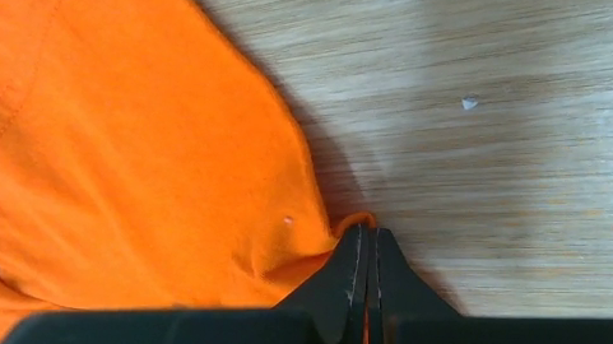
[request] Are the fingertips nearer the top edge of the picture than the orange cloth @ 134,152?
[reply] no
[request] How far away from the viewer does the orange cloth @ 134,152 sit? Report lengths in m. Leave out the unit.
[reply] 0.158
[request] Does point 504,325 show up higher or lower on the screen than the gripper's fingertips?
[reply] lower
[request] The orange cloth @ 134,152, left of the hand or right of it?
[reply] left
